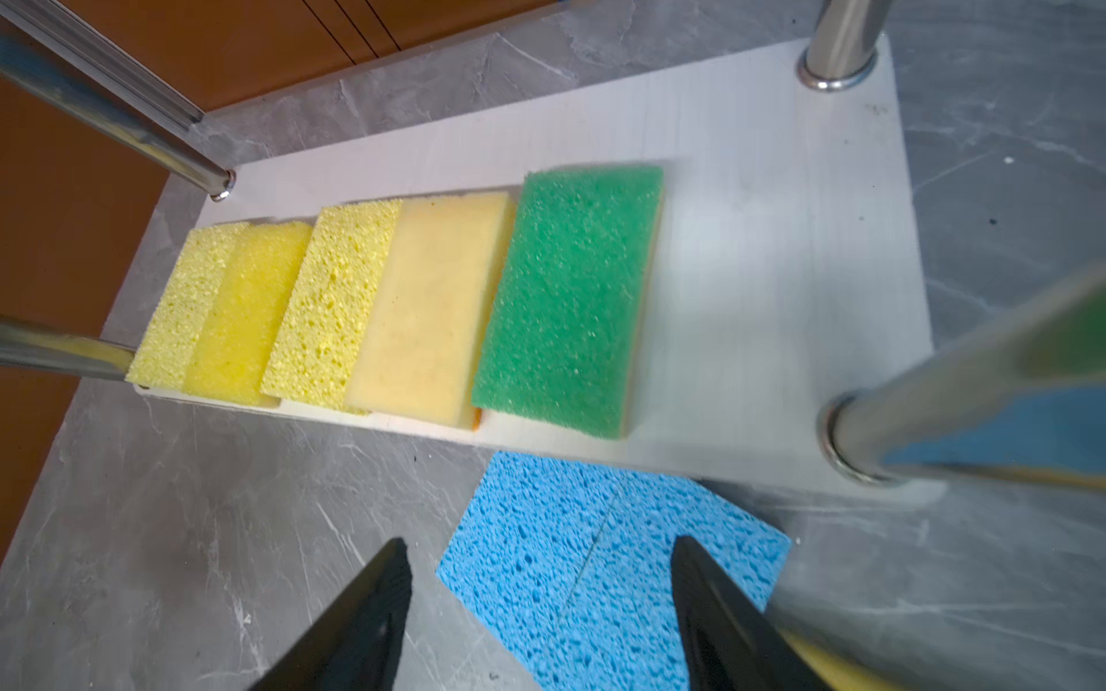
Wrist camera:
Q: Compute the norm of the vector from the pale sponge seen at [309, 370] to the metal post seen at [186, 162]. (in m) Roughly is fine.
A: 0.24
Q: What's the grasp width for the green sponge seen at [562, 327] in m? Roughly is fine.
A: 0.07
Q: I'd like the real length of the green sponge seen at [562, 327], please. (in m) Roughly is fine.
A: 0.11
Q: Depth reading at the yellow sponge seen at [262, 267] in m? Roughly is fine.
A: 0.26
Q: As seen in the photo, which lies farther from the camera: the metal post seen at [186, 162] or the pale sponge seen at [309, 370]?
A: metal post
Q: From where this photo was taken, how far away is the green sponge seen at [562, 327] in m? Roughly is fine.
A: 0.17
